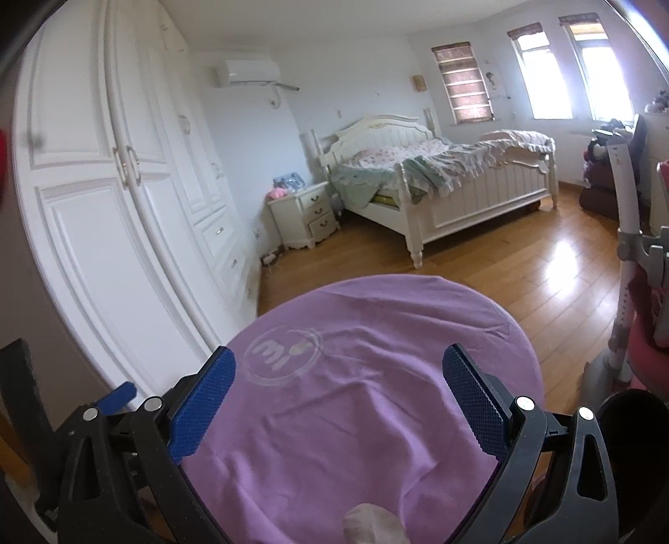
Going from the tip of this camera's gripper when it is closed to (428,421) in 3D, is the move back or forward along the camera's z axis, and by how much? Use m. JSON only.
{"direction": "forward", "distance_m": 0.124}

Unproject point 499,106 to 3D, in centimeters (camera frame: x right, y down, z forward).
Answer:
(244.1, -257.7, 260.5)

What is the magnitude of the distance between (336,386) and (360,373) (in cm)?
4.0

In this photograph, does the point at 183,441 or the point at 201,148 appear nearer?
the point at 183,441

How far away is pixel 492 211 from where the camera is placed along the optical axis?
1707 millimetres

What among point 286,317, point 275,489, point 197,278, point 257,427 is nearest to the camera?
point 275,489

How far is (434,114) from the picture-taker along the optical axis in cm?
322.0

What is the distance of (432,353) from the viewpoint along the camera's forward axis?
345mm

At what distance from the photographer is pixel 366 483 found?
20.6cm

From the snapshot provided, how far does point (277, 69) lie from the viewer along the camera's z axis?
7.791ft

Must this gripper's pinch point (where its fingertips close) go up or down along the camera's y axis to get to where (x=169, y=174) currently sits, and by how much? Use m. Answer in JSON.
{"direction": "up", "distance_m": 0.471}

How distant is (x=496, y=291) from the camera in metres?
1.235

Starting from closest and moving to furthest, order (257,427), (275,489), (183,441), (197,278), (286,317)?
(183,441)
(275,489)
(257,427)
(286,317)
(197,278)

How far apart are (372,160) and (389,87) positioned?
4.584ft

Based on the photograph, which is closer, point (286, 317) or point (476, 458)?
point (476, 458)

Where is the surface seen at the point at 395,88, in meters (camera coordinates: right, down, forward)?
(0.871, -2.810, 2.952)

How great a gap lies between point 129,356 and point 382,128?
12.147ft

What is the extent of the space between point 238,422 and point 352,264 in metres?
1.796

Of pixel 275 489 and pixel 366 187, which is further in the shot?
pixel 366 187

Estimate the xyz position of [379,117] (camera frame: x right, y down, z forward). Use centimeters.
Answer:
(61.1, -225.5, 305.7)

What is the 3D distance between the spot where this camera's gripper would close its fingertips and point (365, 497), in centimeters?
19.7

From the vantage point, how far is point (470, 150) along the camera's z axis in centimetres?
147.4

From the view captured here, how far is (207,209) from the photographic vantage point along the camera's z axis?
130.2 centimetres

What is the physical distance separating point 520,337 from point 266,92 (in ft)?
11.095

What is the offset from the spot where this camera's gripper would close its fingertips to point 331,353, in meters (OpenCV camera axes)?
(-0.009, 0.086, 0.284)

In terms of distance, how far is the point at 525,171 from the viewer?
1635 mm

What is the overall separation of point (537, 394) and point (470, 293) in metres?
0.239
